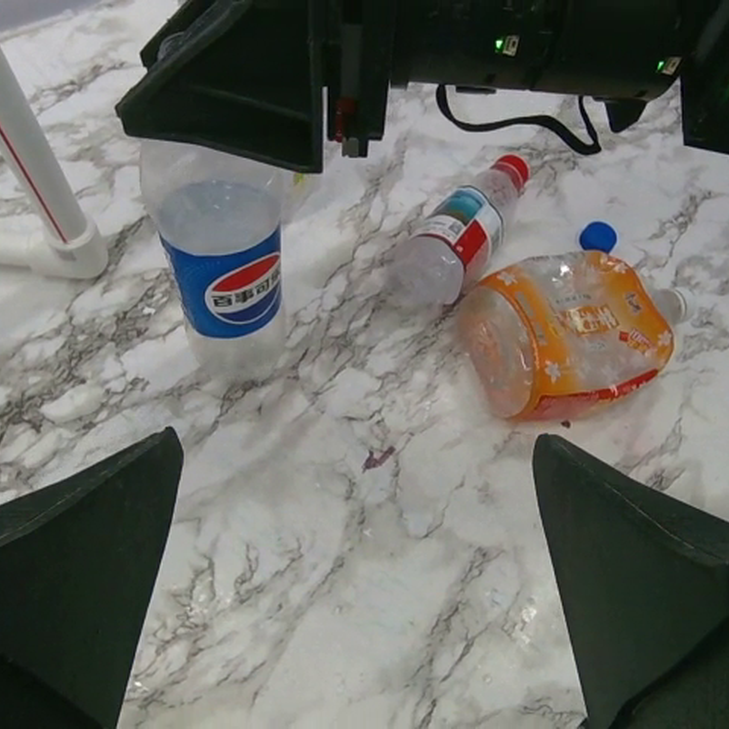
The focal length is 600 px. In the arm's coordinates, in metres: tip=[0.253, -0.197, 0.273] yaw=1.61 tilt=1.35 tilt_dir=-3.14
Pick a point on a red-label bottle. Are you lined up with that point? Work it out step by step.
Red-label bottle: at (447, 245)
Spot straight below the gripper: (313, 584)
Error right in the image ~ 0.081 m
Error up in the image ~ 0.221 m
Image right, in the arm's axes = (cos(yaw), sin(yaw)) = (cos(1.61), sin(1.61)) = (-0.039, 0.999)
Image up, in the arm's axes = (-sin(yaw), cos(yaw)) = (-0.999, -0.039)
Move = error right * image right + error up * image up = 0.081 * (-0.039, 0.999) + 0.221 * (-0.999, -0.039) = (-0.224, 0.072) m
Target = tip + move = (0.253, -0.197) + (-0.224, 0.072) = (0.029, -0.125) m
Length of the move = sqrt((-0.224)**2 + 0.072**2) = 0.235 m
Lined up (within 0.02 m)? 0.235 >= 0.02, so no
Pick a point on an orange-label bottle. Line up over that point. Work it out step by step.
Orange-label bottle: at (568, 325)
Spot straight below the gripper: (313, 584)
Error right in the image ~ 0.171 m
Error up in the image ~ 0.171 m
Image right, in the arm's axes = (cos(yaw), sin(yaw)) = (cos(1.61), sin(1.61)) = (-0.039, 0.999)
Image up, in the arm's axes = (-sin(yaw), cos(yaw)) = (-0.999, -0.039)
Move = error right * image right + error up * image up = 0.171 * (-0.039, 0.999) + 0.171 * (-0.999, -0.039) = (-0.177, 0.164) m
Target = tip + move = (0.253, -0.197) + (-0.177, 0.164) = (0.076, -0.033) m
Length of the move = sqrt((-0.177)**2 + 0.164**2) = 0.241 m
Lined up before the move (within 0.02 m)? 0.241 >= 0.02, so no
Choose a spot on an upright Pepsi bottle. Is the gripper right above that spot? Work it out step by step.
Upright Pepsi bottle: at (228, 274)
Spot straight below the gripper: (313, 584)
Error right in the image ~ -0.056 m
Error up in the image ~ 0.133 m
Image right, in the arm's axes = (cos(yaw), sin(yaw)) = (cos(1.61), sin(1.61)) = (-0.039, 0.999)
Image up, in the arm's axes = (-sin(yaw), cos(yaw)) = (-0.999, -0.039)
Move = error right * image right + error up * image up = -0.056 * (-0.039, 0.999) + 0.133 * (-0.999, -0.039) = (-0.131, -0.061) m
Target = tip + move = (0.253, -0.197) + (-0.131, -0.061) = (0.122, -0.258) m
Length of the move = sqrt((-0.131)**2 + (-0.061)**2) = 0.145 m
Lined up (within 0.02 m)? 0.145 >= 0.02, so no
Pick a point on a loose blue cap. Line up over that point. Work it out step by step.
Loose blue cap: at (594, 234)
Spot straight below the gripper: (313, 584)
Error right in the image ~ 0.229 m
Error up in the image ~ 0.291 m
Image right, in the arm's axes = (cos(yaw), sin(yaw)) = (cos(1.61), sin(1.61)) = (-0.039, 0.999)
Image up, in the arm's axes = (-sin(yaw), cos(yaw)) = (-0.999, -0.039)
Move = error right * image right + error up * image up = 0.229 * (-0.039, 0.999) + 0.291 * (-0.999, -0.039) = (-0.300, 0.217) m
Target = tip + move = (0.253, -0.197) + (-0.300, 0.217) = (-0.047, 0.020) m
Length of the move = sqrt((-0.300)**2 + 0.217**2) = 0.370 m
Lined up before the move (within 0.02 m)? 0.370 >= 0.02, so no
